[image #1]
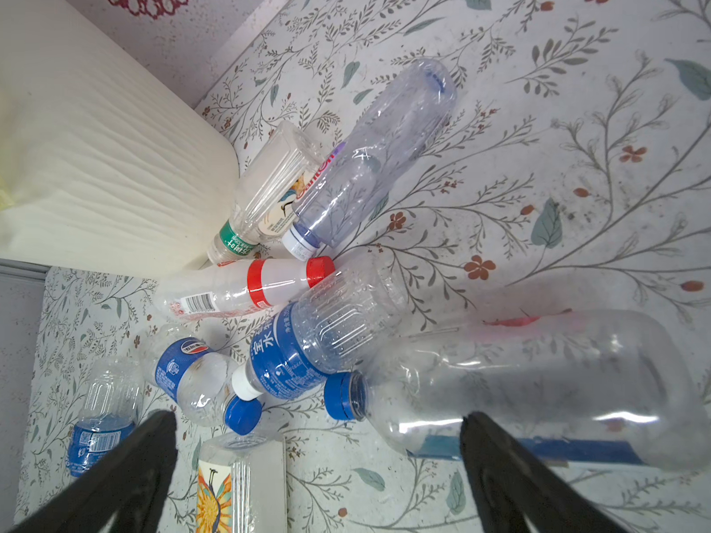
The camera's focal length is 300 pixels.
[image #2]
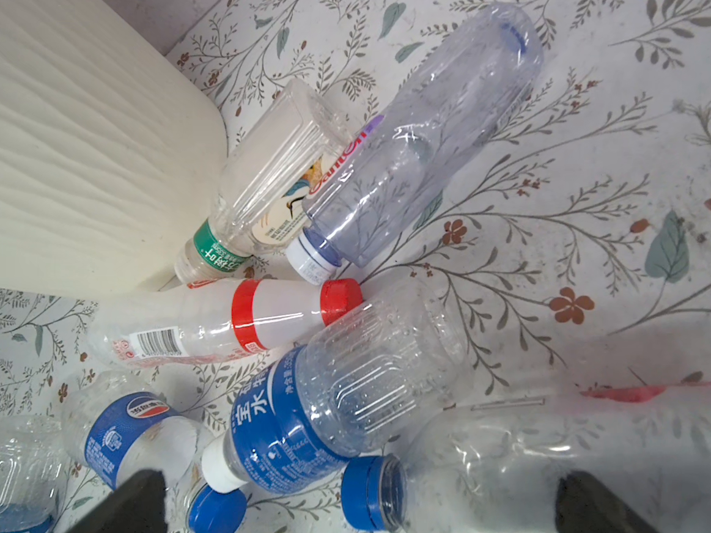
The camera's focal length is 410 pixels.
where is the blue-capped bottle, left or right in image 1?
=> left
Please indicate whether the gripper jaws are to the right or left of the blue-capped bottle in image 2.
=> left
